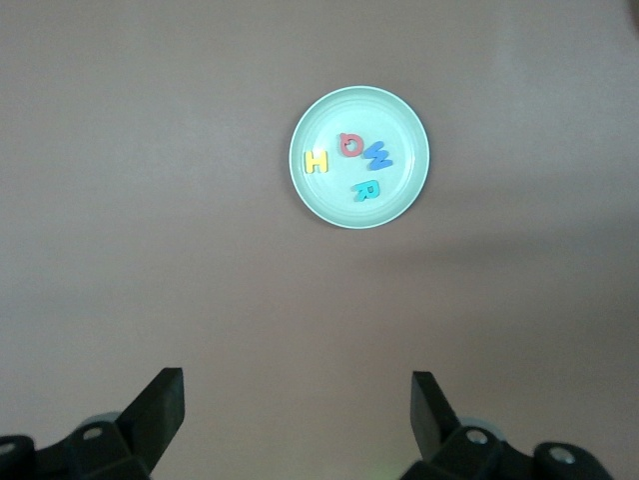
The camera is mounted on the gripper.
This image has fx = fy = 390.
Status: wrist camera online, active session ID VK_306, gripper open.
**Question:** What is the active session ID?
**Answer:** VK_306

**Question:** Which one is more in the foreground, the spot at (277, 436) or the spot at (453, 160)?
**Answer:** The spot at (453, 160).

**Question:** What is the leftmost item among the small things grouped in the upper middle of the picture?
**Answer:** A letter H

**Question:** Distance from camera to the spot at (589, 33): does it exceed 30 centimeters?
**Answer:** Yes.

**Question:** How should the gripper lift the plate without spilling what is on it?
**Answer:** Grip it gently by the rim and keep it level while lifting slowly.

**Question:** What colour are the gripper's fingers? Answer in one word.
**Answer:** Black

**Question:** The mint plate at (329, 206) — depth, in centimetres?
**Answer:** 58.2 centimeters.

